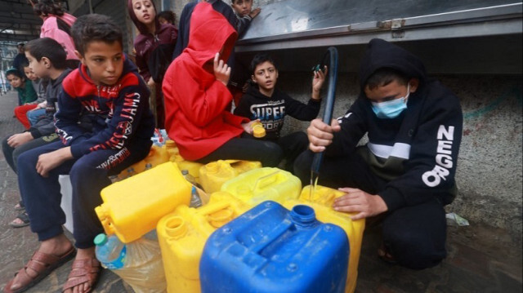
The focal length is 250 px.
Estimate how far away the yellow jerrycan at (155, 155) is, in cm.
238.3
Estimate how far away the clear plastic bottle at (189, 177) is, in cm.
222.3
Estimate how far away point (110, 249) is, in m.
1.34
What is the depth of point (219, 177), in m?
2.00
